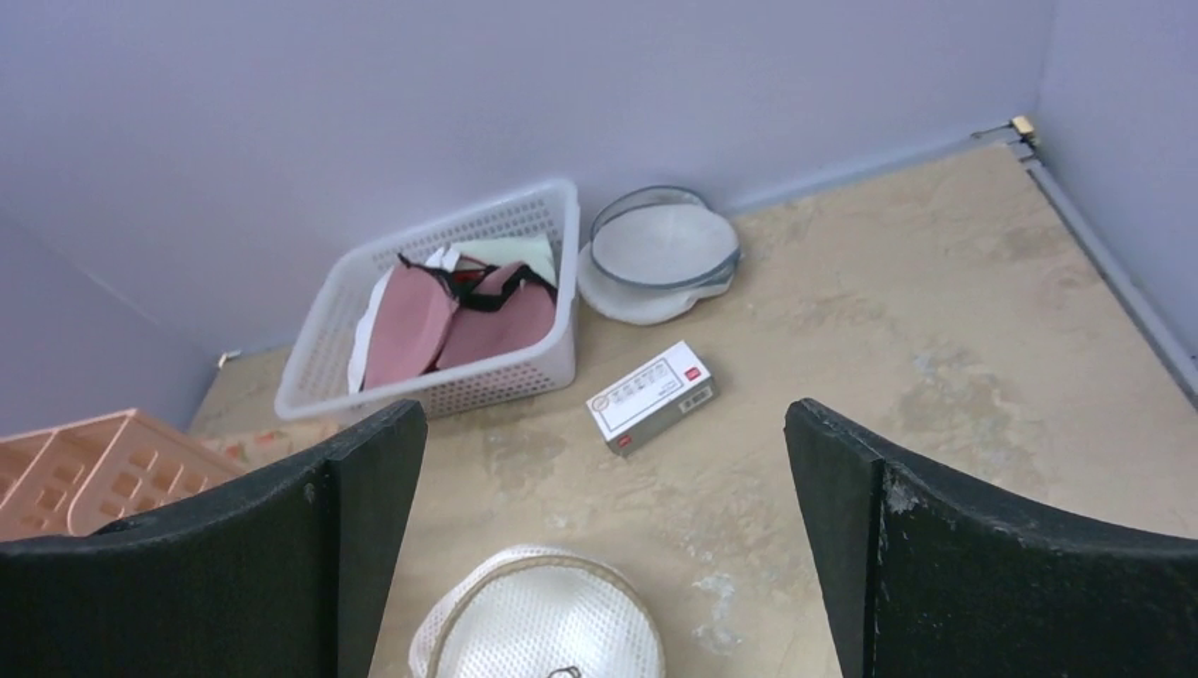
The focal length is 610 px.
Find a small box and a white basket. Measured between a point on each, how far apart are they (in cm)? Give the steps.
Small box: at (667, 387), depth ≈ 55.5 cm
White basket: at (530, 370), depth ≈ 59.3 cm
Gap in the image plane ≈ 13.0 cm
Depth gap = 59.3 − 55.5 = 3.8 cm
Straight-line distance = √(gap in the image plane² + depth gap²) = √(13.0² + 3.8²) = 13.5 cm
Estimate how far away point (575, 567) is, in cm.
41.4
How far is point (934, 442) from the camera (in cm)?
47.0
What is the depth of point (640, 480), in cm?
54.7
